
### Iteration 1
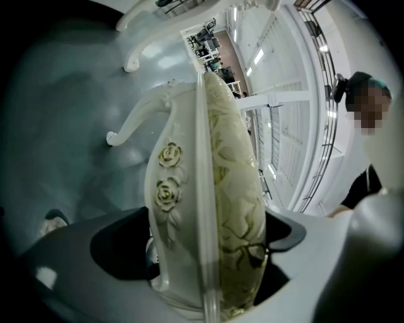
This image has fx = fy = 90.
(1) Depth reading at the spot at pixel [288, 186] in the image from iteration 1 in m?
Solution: Approximately 3.23 m.

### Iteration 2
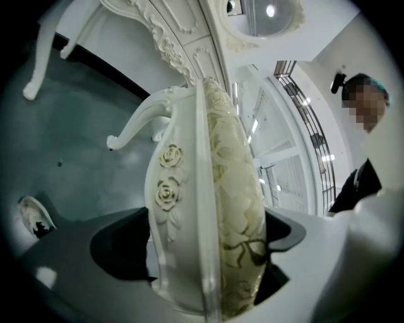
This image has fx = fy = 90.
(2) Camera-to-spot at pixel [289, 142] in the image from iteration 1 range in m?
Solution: Approximately 2.73 m.
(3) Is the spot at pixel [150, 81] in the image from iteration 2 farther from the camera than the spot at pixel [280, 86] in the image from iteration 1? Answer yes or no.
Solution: No.
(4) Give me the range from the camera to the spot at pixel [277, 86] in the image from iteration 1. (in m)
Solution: Approximately 2.31 m.
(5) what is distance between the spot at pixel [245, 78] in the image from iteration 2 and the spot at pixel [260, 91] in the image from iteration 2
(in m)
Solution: Approximately 1.16 m.
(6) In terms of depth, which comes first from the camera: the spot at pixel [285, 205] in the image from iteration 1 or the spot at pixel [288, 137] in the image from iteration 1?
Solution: The spot at pixel [288, 137] in the image from iteration 1.
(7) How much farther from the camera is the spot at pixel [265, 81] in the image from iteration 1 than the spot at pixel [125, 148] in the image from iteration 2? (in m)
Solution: 2.33 m.
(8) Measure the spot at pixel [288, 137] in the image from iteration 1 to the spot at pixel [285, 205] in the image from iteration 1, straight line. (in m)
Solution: Approximately 3.23 m.
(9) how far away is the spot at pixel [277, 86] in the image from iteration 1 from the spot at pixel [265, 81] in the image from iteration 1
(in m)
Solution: Approximately 0.91 m.
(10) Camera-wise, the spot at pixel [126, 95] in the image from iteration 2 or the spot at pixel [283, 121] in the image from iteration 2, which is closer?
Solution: The spot at pixel [126, 95] in the image from iteration 2.
